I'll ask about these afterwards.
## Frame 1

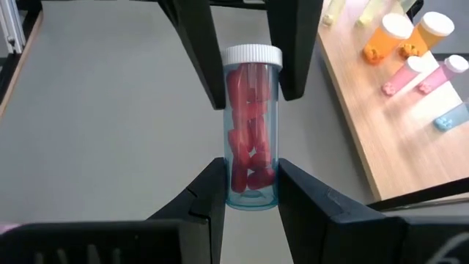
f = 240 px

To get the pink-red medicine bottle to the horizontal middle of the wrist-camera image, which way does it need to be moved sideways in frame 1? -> Left
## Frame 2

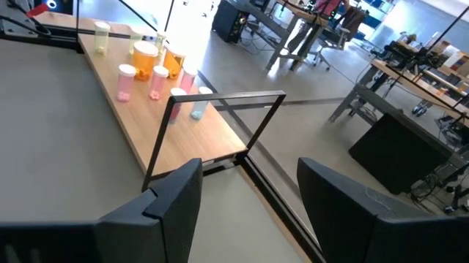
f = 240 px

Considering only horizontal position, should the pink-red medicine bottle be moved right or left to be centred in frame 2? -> Right
